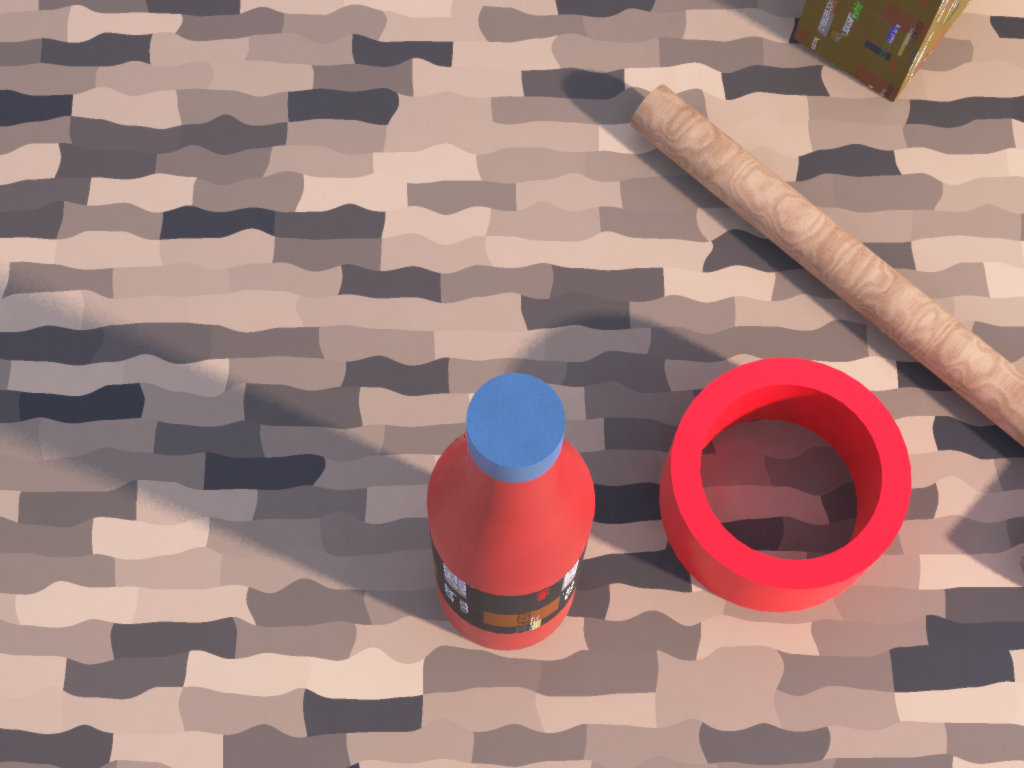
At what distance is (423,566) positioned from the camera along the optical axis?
714 millimetres

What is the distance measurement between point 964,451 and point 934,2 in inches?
7.82

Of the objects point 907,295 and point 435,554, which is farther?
point 907,295

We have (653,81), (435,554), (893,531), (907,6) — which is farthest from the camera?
(653,81)

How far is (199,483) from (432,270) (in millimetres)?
145

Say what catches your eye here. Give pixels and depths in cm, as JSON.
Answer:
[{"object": "bottle", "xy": [509, 516], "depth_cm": 54.0}]

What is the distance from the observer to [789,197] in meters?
0.747

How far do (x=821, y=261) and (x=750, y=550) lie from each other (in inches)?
5.88

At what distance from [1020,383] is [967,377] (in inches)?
0.89

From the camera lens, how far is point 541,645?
2.308 ft

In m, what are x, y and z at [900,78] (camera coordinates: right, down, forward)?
(0.183, -0.144, 0.772)

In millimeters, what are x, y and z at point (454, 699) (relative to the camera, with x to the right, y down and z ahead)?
(-24, 134, 695)

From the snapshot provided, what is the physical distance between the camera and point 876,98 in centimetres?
79.3

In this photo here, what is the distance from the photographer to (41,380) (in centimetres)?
73.9

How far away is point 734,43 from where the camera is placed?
2.629 ft

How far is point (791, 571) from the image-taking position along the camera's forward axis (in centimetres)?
66.7

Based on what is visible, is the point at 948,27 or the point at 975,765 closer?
the point at 975,765

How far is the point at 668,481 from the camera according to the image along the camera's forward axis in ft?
2.261
